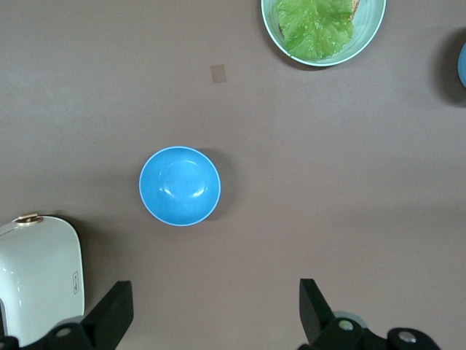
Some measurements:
Prompt: Grasp planning: width of the blue bowl at (180, 179)? I need it in cm.
Response: It's about 13.7 cm across.

Prompt: Let me know the depth of the blue bowl at (180, 179). I need it in cm.
Response: The depth is 51.1 cm.

